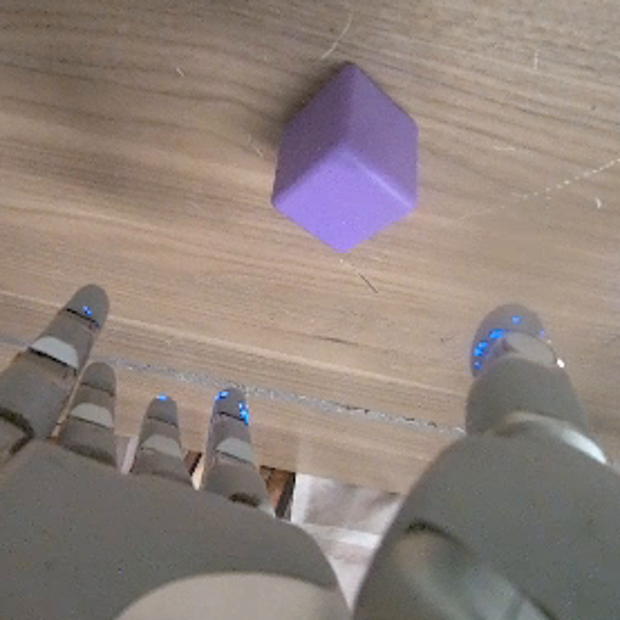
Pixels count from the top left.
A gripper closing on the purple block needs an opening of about 57 millimetres.
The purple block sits 173 millimetres from the camera.
